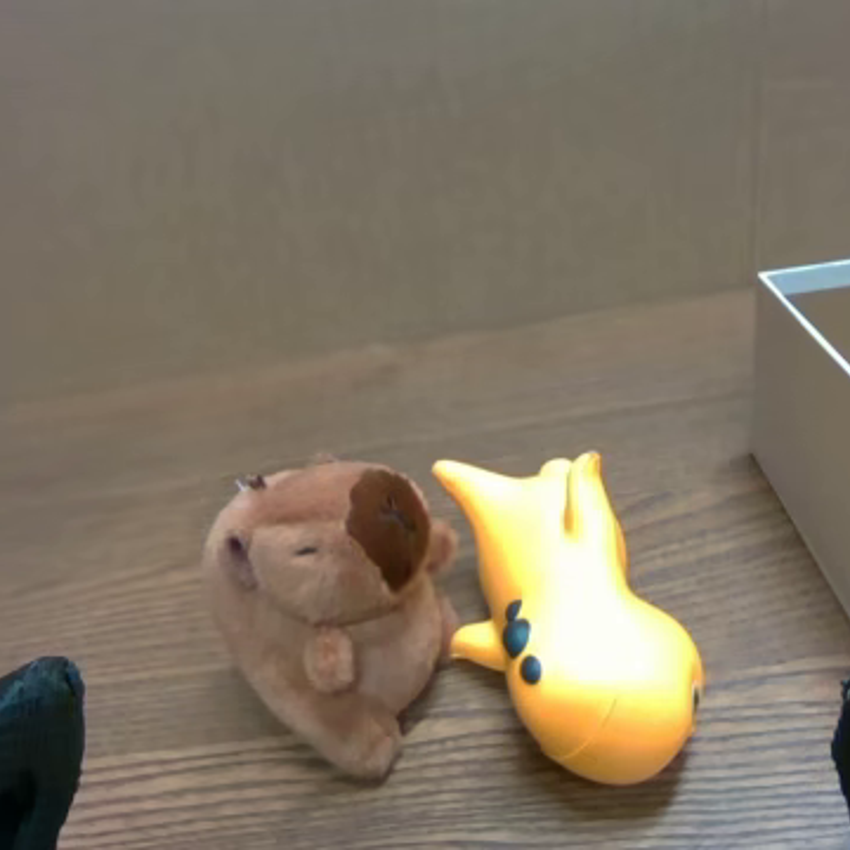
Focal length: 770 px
[INFO] the brown plush animal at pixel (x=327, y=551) offset from the jaw tips along pointing direction: 5 inches
[INFO] the yellow toy left-right relation to gripper: Right
[INFO] the brown plush animal left-right relation to gripper: Left
[INFO] distance camera to the yellow toy: 9 inches
